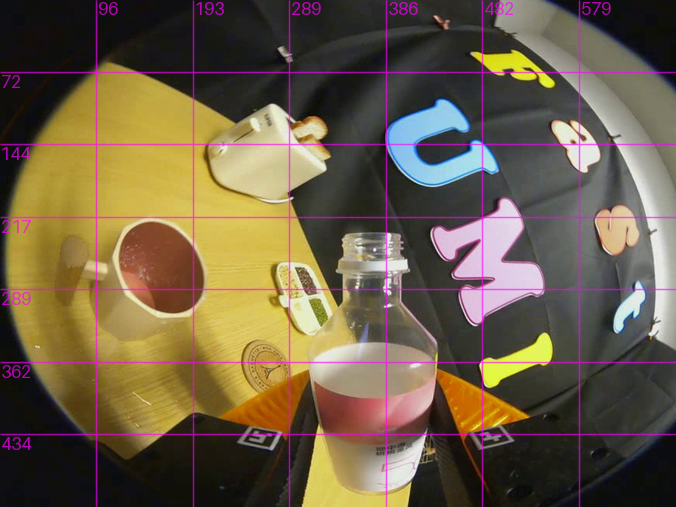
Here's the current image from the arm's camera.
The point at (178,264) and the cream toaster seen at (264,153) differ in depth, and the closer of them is the point at (178,264).
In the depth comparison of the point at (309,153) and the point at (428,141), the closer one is the point at (309,153).
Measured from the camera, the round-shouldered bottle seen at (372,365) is 3.6 in away.
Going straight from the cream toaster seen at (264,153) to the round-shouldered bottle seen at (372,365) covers 16.1 in.
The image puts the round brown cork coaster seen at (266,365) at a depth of 11.1 in.
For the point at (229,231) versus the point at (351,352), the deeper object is the point at (229,231).
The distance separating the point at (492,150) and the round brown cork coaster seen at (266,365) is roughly 33.6 in.
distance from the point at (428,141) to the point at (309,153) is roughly 16.8 in
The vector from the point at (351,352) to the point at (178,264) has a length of 6.1 in.
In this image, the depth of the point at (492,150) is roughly 24.8 in.
